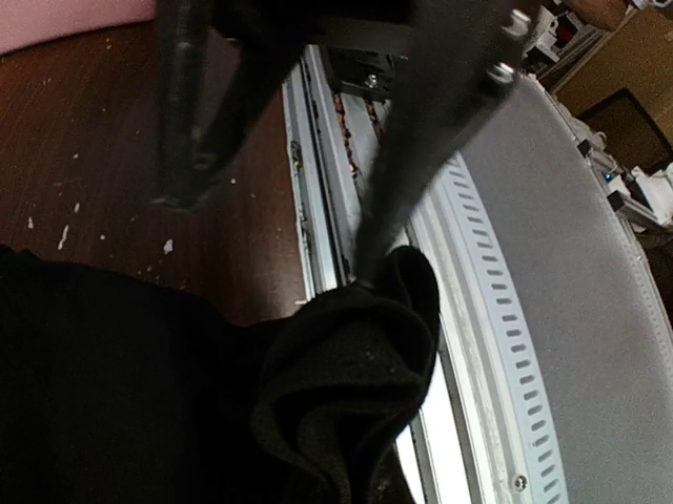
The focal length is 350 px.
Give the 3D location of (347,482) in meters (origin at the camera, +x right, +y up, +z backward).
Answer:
(0.000, -0.047, -0.066)

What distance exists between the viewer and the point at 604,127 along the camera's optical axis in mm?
1230

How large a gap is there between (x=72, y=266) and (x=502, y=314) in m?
0.244

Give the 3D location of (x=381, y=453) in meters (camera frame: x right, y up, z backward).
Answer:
(0.008, -0.046, -0.076)

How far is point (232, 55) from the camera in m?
0.236

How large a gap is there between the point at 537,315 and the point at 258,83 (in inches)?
9.61

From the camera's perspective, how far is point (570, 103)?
206.8cm

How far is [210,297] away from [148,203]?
59mm

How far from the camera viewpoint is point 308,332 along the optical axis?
77 millimetres

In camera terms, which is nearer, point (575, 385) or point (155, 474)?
point (155, 474)

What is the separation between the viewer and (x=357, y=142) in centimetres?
24.5

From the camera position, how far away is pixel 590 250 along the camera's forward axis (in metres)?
0.348

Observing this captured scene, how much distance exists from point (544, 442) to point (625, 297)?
11.04 inches

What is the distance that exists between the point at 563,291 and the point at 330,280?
0.221m

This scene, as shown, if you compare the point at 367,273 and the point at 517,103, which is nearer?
the point at 367,273

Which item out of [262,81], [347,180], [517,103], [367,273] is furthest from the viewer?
[517,103]

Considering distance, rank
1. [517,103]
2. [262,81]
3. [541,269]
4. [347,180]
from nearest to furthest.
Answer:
[262,81] < [347,180] < [541,269] < [517,103]

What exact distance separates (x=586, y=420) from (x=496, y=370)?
111mm

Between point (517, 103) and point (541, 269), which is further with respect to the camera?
point (517, 103)

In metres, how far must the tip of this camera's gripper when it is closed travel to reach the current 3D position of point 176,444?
0.056

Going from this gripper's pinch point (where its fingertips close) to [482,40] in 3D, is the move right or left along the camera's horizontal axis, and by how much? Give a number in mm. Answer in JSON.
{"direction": "right", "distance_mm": 21}

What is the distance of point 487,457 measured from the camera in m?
0.168

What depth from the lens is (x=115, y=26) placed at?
0.199 metres

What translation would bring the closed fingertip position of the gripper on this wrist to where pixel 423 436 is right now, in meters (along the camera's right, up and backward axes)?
(0.038, -0.037, -0.070)

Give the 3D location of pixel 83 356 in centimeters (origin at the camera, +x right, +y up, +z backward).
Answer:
(-9.1, -3.3, -9.6)

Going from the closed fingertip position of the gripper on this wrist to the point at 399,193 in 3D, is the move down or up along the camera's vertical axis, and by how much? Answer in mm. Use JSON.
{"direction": "up", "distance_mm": 64}

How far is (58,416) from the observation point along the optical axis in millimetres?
83
